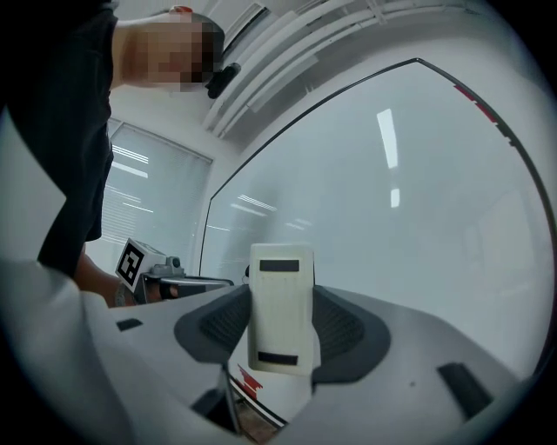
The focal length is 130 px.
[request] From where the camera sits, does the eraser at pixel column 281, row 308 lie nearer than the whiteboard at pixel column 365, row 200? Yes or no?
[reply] Yes.
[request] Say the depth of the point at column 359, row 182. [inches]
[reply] 8in.
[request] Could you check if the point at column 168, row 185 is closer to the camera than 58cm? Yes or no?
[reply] No.
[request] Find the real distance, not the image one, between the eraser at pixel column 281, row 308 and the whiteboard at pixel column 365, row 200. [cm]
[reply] 20cm.
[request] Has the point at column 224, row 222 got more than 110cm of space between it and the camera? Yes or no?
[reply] No.
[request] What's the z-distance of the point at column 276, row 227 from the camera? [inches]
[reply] 13in.
